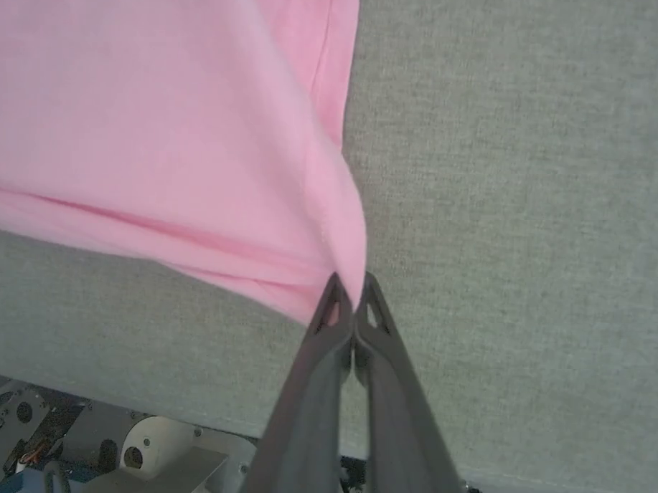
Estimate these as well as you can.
Please verify whether the lens is less than 9 inches from the spot at (550, 249). Yes or no?
Yes
What's the z-distance of the spot at (395, 56) from the camera? Round it.
5 inches
how much behind the spot at (524, 12) is the spot at (126, 241)
Round it.
1 inch
